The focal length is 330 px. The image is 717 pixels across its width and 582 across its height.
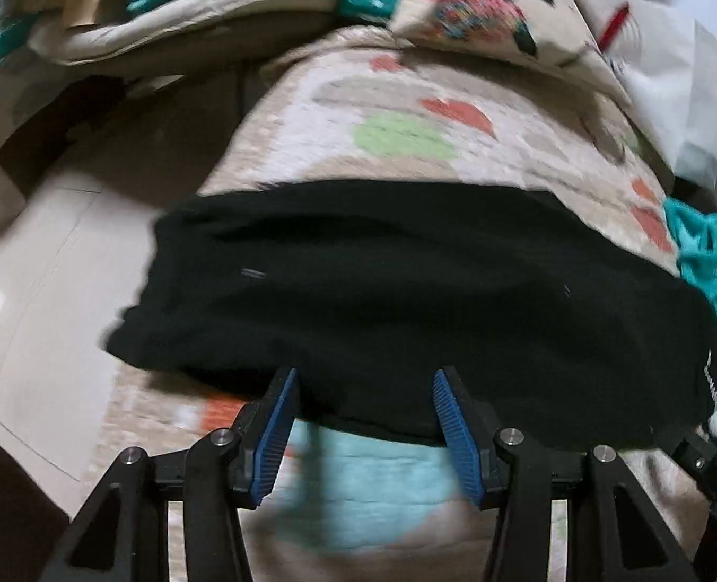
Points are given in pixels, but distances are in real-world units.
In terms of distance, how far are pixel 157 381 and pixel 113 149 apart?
2.991ft

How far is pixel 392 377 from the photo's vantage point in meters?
0.154

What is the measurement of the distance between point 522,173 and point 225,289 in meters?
0.301

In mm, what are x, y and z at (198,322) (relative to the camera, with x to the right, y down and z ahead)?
(-80, 16, 149)

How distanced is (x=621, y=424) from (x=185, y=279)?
11.48 inches

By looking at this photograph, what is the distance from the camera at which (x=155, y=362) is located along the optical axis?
13.4cm

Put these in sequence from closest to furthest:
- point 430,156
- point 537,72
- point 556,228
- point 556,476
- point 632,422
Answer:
point 556,476
point 632,422
point 556,228
point 430,156
point 537,72

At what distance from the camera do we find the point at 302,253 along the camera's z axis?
6.80 inches

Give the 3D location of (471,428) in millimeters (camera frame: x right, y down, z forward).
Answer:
(31, 38, 80)

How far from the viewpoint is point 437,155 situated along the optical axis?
26.9 cm

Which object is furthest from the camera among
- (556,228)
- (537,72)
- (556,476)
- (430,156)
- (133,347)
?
(537,72)

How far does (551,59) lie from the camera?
0.307 metres

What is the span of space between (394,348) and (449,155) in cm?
20.4

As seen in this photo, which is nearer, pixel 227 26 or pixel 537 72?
pixel 227 26

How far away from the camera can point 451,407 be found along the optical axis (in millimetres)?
96

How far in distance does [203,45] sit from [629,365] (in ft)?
2.044

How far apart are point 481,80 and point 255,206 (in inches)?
14.99

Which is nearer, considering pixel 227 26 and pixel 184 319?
pixel 184 319

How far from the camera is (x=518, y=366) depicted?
167mm

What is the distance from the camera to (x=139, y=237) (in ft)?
1.841

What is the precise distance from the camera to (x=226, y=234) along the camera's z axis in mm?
172

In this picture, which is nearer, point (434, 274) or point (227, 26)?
point (434, 274)

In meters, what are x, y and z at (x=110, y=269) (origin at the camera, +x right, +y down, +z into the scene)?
(-0.498, -0.041, 0.515)
